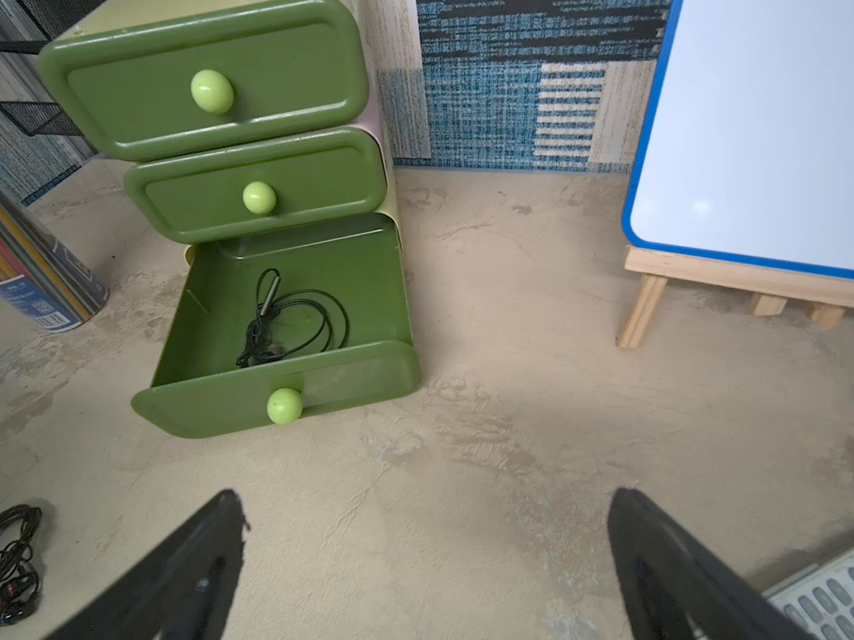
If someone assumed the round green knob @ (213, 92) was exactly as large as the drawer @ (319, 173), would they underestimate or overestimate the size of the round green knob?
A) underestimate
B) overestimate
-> B
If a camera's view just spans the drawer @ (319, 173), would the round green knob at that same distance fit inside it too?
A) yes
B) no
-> A
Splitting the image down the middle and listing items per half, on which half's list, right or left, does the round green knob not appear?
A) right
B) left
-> A
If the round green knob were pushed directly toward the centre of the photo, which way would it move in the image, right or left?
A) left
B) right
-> B
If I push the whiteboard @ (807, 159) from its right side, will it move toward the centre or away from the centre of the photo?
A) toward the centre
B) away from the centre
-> A
